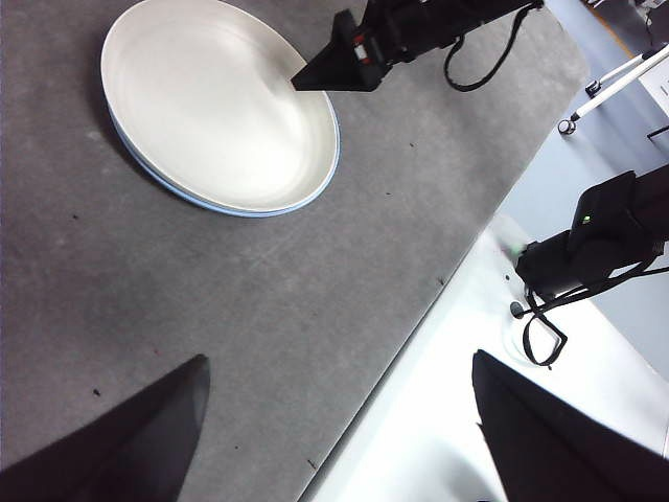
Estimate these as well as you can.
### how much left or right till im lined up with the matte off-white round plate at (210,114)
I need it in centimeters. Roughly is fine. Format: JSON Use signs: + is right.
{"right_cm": -12}

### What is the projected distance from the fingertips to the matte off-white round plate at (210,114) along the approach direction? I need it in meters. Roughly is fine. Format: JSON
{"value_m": 0.33}

